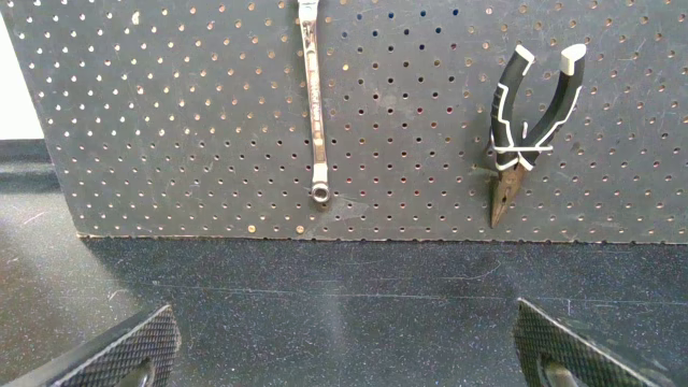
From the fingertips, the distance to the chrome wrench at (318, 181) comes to 0.248m.
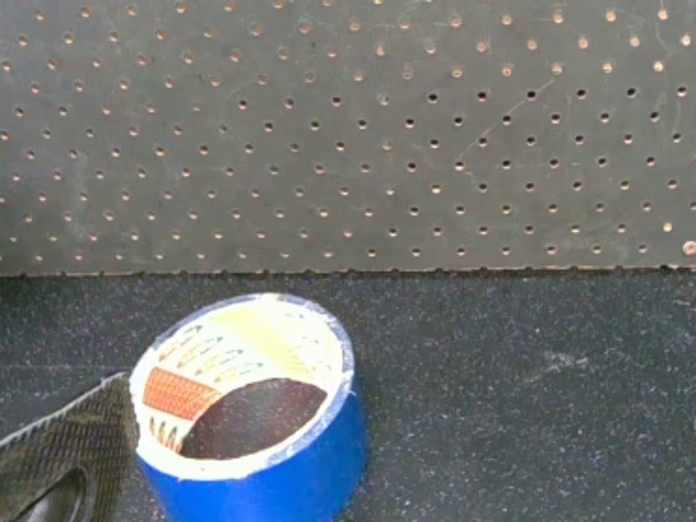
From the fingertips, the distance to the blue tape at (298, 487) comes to 0.145m.
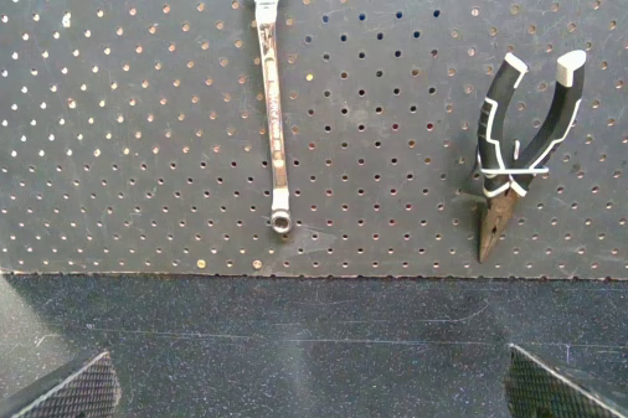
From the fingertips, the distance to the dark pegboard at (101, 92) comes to 0.311m.
